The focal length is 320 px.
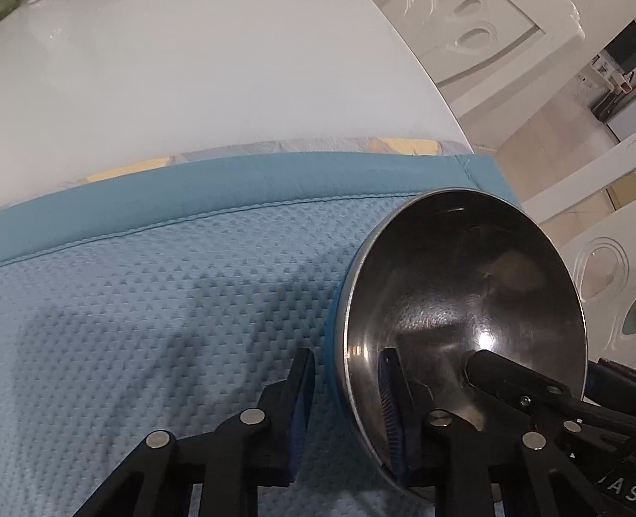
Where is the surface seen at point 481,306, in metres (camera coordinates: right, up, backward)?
(0.079, -0.023, -0.134)

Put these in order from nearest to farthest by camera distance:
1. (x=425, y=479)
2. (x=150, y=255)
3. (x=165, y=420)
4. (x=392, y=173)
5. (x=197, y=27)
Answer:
(x=425, y=479) → (x=165, y=420) → (x=150, y=255) → (x=392, y=173) → (x=197, y=27)

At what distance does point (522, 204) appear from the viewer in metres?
0.239

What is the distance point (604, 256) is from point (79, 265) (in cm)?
36.9

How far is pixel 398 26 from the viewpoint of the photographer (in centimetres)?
38.4

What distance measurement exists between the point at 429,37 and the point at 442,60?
0.176ft

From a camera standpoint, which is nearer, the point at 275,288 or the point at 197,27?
the point at 275,288

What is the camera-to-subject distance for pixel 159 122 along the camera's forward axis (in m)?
0.162

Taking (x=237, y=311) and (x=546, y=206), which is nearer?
(x=237, y=311)

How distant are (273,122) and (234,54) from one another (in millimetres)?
89

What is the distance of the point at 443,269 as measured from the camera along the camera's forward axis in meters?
0.134

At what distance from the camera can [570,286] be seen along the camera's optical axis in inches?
4.28

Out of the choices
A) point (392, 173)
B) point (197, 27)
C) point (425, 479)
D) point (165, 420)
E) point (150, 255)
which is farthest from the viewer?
point (197, 27)

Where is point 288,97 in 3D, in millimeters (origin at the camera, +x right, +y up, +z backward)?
(-22, 111, -194)

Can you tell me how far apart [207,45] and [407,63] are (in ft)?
0.618

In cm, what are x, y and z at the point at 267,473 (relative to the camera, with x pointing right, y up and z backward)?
(-1.3, -5.0, -6.0)

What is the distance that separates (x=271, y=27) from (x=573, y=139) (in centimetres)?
30.6

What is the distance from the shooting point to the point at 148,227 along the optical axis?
132 millimetres

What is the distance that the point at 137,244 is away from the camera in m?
0.129

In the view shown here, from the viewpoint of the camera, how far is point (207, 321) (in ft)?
0.413

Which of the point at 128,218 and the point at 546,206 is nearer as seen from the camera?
the point at 128,218

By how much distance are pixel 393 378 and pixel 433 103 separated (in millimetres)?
244

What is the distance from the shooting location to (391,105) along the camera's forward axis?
0.719 ft
